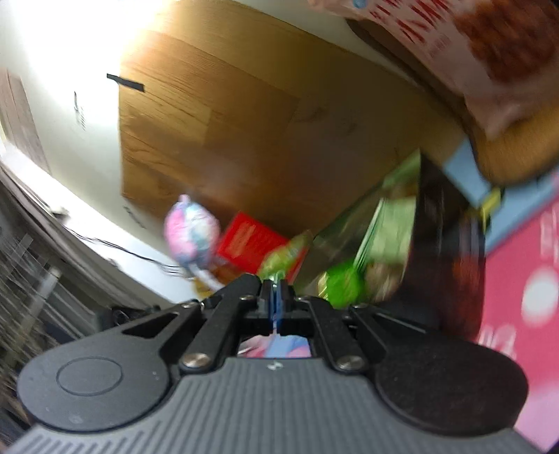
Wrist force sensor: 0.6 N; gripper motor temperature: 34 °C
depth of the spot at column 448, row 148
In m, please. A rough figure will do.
About 0.27 m from the camera.
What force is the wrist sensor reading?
0.6 N
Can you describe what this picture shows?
A tilted view past a black gripper shows a dark open container with green items in it, a red object and a pastel-coloured item nearby, a brown wooden panel behind, and pink patterned material on the right.
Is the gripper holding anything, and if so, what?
Nothing that can be clearly seen.
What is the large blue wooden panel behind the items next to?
The panel is brown, not blue; it's next to a white wall.
